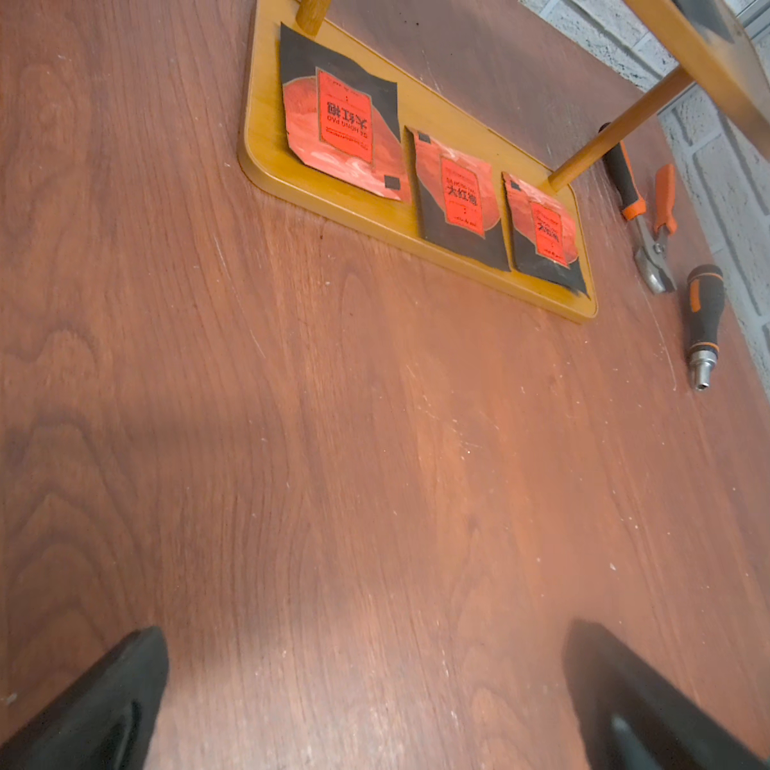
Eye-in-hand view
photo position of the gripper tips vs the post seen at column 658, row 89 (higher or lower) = Lower.
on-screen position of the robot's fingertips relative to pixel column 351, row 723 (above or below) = Above.
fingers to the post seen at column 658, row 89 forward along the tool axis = 30.3 centimeters.
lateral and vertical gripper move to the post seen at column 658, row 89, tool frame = Right by 20.6 centimeters, up by 13.2 centimeters.
